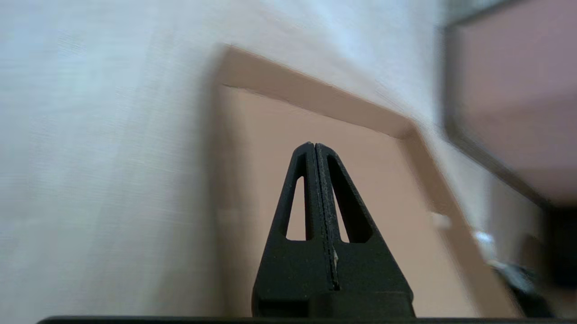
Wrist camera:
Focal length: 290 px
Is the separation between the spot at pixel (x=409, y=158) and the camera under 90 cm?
Yes.

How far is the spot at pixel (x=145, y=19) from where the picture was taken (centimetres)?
24.1 cm.

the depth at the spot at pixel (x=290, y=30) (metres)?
0.360 m.

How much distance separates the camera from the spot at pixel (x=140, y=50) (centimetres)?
23.6 cm.

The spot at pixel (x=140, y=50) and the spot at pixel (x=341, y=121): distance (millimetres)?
221 mm.

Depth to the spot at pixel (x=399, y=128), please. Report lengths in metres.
0.399 m.

